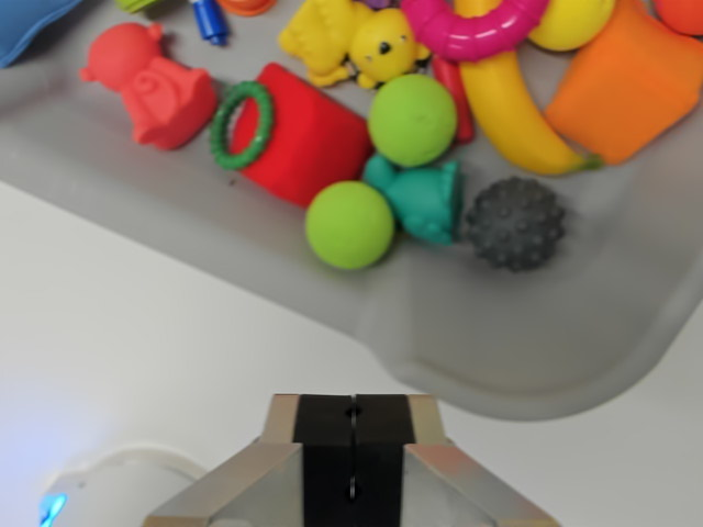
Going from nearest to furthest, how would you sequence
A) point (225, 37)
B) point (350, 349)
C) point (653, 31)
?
point (653, 31) → point (225, 37) → point (350, 349)

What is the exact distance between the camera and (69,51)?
405 millimetres

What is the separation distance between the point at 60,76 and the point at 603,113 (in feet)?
1.172

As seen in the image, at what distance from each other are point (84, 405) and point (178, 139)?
0.242 metres

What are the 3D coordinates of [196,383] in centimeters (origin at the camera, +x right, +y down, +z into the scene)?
(-12.6, 9.9, 48.3)

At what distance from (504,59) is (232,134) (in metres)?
0.186

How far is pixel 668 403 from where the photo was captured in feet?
1.506

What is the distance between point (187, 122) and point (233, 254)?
0.092 m

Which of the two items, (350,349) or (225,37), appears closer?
(225,37)

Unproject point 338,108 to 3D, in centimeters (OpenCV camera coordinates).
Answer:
(-0.9, -9.9, 38.4)

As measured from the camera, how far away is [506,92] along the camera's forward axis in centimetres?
37.6

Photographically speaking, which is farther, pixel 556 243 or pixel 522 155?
pixel 556 243

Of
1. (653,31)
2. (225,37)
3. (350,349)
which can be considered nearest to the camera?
(653,31)

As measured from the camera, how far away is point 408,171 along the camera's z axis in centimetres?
39.5

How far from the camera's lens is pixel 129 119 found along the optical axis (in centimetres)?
40.7

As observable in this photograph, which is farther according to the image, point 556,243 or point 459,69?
point 556,243

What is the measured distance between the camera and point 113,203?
1.224ft

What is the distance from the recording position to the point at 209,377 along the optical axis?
1.577ft

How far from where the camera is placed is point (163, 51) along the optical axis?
0.407 m

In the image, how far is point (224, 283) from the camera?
460mm

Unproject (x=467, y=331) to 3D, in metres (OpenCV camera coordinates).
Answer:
(0.073, 0.045, 0.381)

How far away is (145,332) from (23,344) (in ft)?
0.324

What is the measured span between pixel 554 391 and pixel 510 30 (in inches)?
8.33
